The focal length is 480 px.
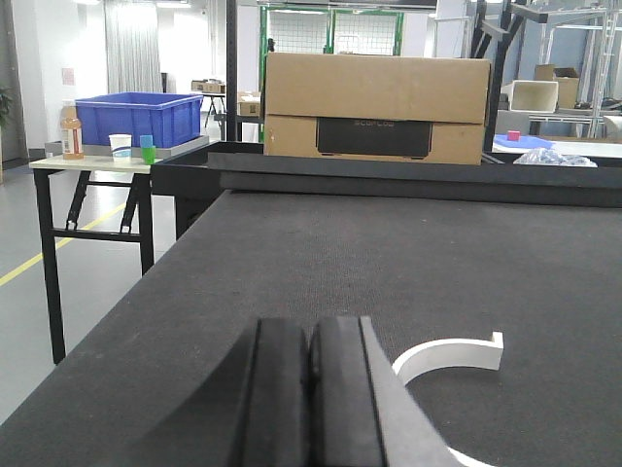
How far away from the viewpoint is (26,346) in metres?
2.00

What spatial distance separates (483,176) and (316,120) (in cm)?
36.3

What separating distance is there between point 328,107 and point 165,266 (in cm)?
52.9

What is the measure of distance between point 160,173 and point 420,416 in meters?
1.41

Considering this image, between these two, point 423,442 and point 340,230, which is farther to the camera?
point 340,230

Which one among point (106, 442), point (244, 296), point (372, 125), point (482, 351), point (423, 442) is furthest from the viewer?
point (372, 125)

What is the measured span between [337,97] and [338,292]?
1.817 feet

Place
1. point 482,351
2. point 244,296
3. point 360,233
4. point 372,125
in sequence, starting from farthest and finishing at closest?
1. point 372,125
2. point 360,233
3. point 244,296
4. point 482,351

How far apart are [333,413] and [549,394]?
0.39 meters

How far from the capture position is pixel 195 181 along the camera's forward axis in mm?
1414

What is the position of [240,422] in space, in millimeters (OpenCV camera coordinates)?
(-9, 33, 76)

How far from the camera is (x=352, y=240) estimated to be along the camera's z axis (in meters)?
0.75

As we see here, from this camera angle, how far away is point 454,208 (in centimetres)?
95.8

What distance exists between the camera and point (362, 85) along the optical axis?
1.00 metres

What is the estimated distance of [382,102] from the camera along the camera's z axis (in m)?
1.01

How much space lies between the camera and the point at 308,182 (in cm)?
102.6

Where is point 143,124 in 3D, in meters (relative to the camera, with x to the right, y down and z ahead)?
(-0.492, -0.285, 1.585)

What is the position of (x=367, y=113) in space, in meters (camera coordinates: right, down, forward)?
(0.150, -0.205, 1.012)

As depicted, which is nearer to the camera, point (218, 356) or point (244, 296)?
point (218, 356)

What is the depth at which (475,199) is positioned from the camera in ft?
3.33

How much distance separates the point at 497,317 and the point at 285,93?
0.65 metres

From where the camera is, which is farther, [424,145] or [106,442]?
[424,145]

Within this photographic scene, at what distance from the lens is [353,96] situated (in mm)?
1006
